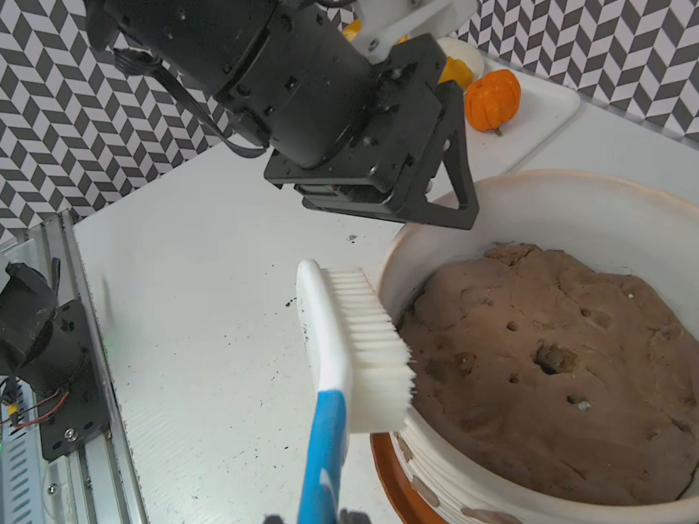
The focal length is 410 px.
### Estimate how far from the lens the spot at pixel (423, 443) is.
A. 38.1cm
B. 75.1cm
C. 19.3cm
C

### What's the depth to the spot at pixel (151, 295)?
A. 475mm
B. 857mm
A

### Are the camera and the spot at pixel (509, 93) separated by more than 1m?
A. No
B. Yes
A

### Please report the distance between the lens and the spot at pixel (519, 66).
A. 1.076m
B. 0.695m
B

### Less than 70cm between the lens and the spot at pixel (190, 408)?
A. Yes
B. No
A

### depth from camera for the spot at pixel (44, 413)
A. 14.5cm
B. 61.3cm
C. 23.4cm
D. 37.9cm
D

